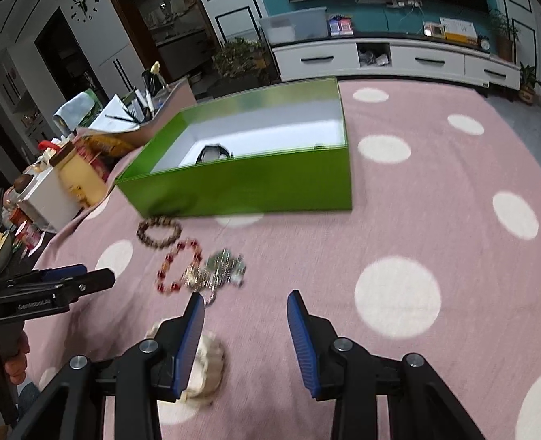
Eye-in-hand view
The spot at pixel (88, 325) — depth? 216 mm
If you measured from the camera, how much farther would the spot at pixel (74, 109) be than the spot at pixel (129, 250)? 202 mm
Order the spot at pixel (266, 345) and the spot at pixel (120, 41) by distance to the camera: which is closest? the spot at pixel (266, 345)
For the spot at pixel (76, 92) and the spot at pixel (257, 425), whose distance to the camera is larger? the spot at pixel (76, 92)
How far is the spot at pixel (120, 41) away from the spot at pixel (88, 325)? 2912 mm
